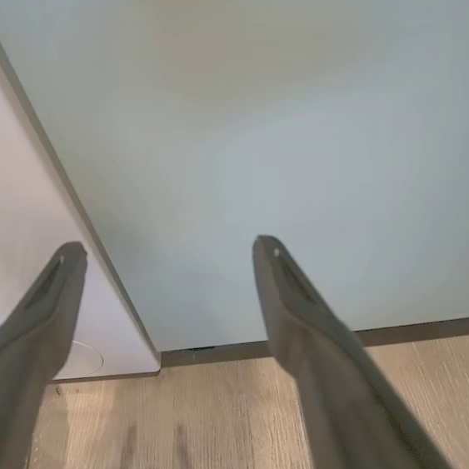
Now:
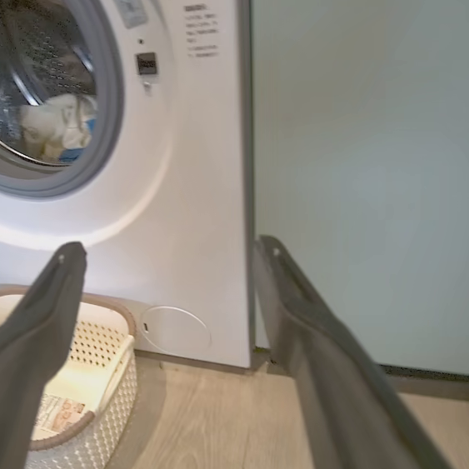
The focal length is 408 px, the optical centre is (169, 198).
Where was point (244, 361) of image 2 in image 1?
[152, 367]
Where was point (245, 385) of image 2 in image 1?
[161, 386]
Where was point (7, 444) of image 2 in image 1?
on the gripper
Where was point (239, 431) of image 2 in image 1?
[161, 459]
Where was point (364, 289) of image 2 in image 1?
hidden
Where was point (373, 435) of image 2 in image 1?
on the gripper
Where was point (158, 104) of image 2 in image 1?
out of view
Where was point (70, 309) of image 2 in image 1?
on the gripper
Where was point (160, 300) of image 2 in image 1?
hidden
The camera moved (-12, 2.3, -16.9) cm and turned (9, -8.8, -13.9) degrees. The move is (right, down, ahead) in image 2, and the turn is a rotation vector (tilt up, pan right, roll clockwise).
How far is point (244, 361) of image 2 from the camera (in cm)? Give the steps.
Same point in image 1: (152, 367)
Lens distortion: small
Corrected for the turn = (152, 367) rotated by (-9, 8.8, 13.9) degrees = (164, 445)
Parallax in y = 445 - 361 = 84 px
Pixels from centre = 445 - 198 = 247 px
Depth = (focal length * move down - pixels from centre * move ahead) / parallax = (408 * 2.3 - 247 * (-16.9)) / 84 = (938.4 - (-4174.3)) / 84 = 5112.7 / 84 = 60.9 cm
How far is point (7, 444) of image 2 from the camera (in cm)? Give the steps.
Same point in image 1: it moves with the camera, so can't triangulate
Estimated depth ~ 6.4 cm
